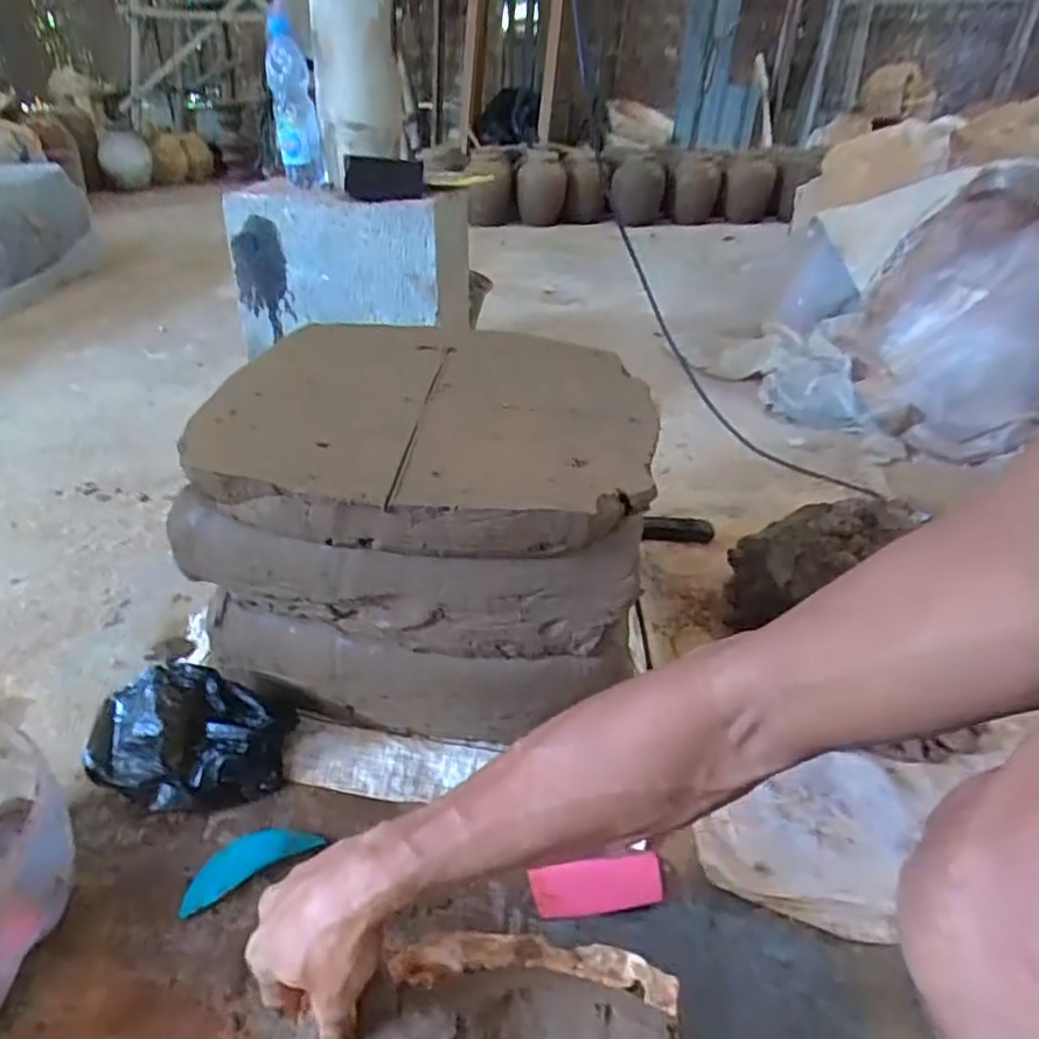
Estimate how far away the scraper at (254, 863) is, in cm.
59.7
